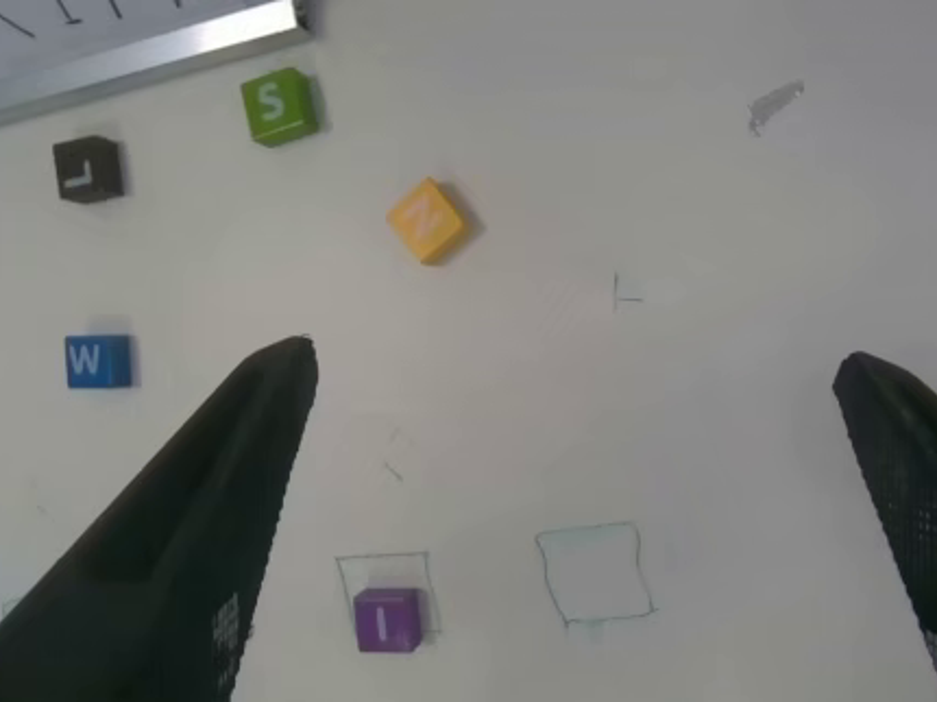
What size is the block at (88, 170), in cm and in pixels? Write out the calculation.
Physical size ~ 3.4 cm
Endpoints: (84, 137), (93, 202)
Apparent size = sqrt((93 - 84)**2 + (202 - 137)**2) = 66 px
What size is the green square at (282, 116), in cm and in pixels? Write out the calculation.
Physical size ~ 3.3 cm
Endpoints: (271, 72), (288, 140)
Apparent size = sqrt((288 - 271)**2 + (140 - 72)**2) = 70 px
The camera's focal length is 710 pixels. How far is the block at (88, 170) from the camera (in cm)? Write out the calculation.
Distance = focal length * physical size / apparent size = 710 * 3.4 / 66 = 36.6 cm
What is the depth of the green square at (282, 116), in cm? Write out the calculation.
Distance = focal length * physical size / apparent size = 710 * 3.3 / 70 = 33.5 cm
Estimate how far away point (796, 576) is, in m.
0.33
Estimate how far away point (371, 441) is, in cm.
36.9
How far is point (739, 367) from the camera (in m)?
0.33
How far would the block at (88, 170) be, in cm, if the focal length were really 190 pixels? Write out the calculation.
Distance = focal length * physical size / apparent size = 190 * 3.4 / 66 = 9.8 cm
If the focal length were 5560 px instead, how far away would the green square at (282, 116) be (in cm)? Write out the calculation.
Distance = focal length * physical size / apparent size = 5560 * 3.3 / 70 = 262.1 cm
